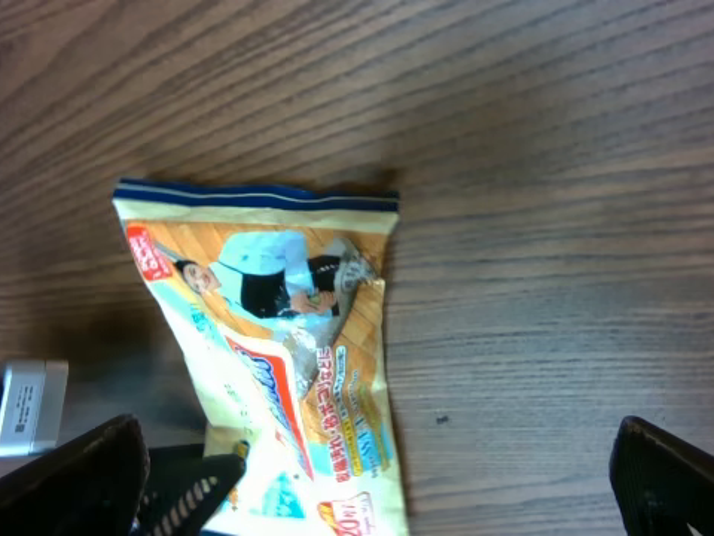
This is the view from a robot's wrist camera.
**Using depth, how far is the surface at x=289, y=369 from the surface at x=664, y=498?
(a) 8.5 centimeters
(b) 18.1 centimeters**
(b) 18.1 centimeters

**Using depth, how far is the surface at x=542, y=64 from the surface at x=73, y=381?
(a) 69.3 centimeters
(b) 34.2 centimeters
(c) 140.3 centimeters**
(b) 34.2 centimeters

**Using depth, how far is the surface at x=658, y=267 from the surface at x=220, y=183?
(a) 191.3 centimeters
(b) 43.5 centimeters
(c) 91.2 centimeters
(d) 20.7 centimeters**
(d) 20.7 centimeters

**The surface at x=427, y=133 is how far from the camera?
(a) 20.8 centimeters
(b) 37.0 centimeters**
(a) 20.8 centimeters

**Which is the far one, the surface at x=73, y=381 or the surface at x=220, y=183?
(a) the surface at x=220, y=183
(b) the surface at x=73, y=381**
(b) the surface at x=73, y=381

